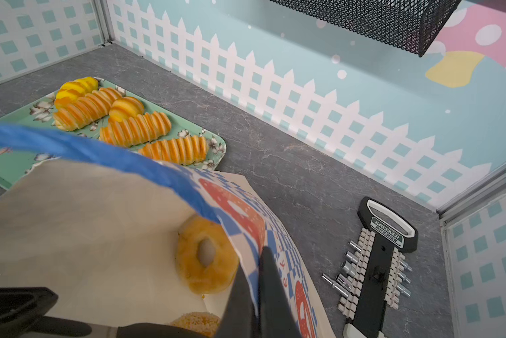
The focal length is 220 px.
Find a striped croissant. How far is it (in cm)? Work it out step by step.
Position in the image: (91, 106)
Edges: (81, 96), (94, 120)
Span in pixels = √((94 − 81)² + (120 − 96)²) = 27 px
Real span ≈ 6.0 cm
Distance = focal length × real span / span in pixels = 220 × 6.0 / 27 = 48.9 cm
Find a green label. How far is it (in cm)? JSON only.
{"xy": [378, 224], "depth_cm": 49.2}
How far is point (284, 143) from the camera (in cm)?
61.9
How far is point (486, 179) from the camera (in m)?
0.499
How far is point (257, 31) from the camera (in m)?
0.575
